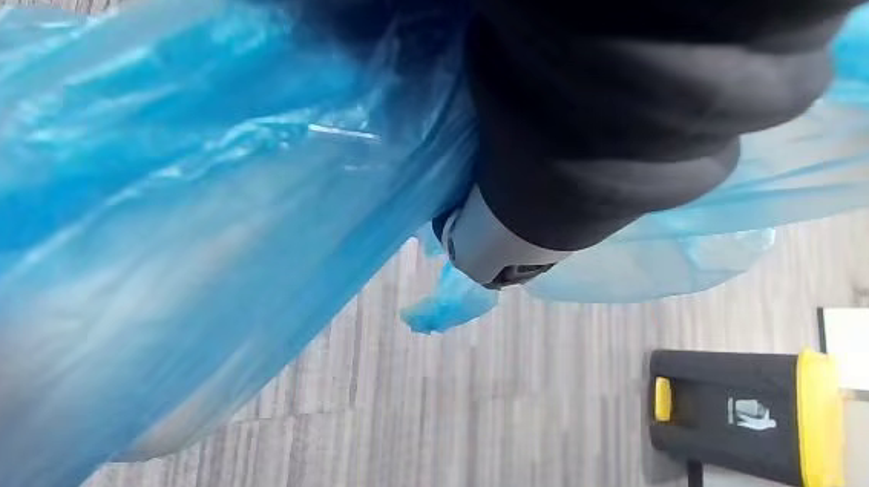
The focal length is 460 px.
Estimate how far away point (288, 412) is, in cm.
74.9
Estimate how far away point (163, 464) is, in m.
0.626
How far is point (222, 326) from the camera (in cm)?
9.2
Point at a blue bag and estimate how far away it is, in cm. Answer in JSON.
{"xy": [219, 149], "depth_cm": 8.6}
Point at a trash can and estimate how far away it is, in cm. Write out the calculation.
Pixel: (753, 414)
Edges: (745, 471), (746, 353)
Size in pixels = √((746 - 745)² + (471 - 353)²) = 118 px
Actual size ≈ 30.4 cm
Depth = focal length · actual size / size in pixels = 460 · 30.4 / 118 = 118.5 cm
